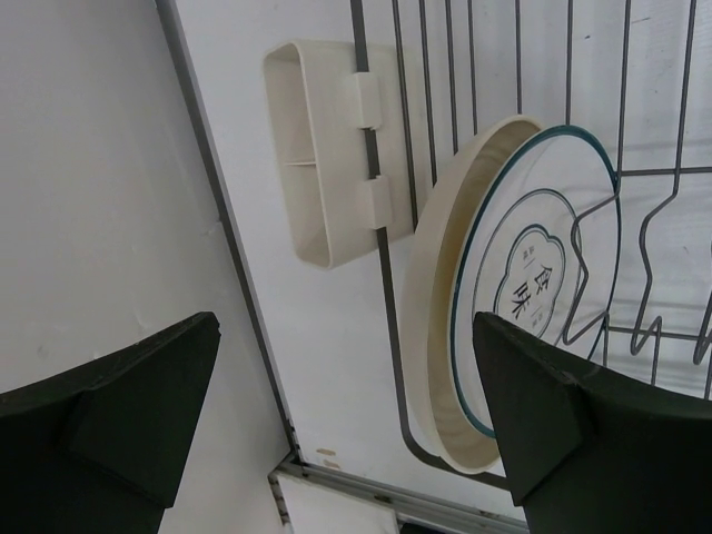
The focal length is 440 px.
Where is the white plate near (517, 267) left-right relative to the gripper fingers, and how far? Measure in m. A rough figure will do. Something like 0.10 metres right.
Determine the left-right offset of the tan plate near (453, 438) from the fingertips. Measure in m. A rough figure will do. My estimate is 0.05 metres right.
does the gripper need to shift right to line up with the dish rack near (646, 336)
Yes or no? Yes.
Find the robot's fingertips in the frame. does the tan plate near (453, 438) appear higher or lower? The tan plate near (453, 438) is lower in the frame.
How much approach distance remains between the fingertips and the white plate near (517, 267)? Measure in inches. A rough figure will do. About 3 inches.
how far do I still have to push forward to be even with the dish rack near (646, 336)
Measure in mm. It's 80 millimetres.
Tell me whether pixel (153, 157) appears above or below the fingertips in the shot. Pixel (153, 157) appears above the fingertips in the shot.
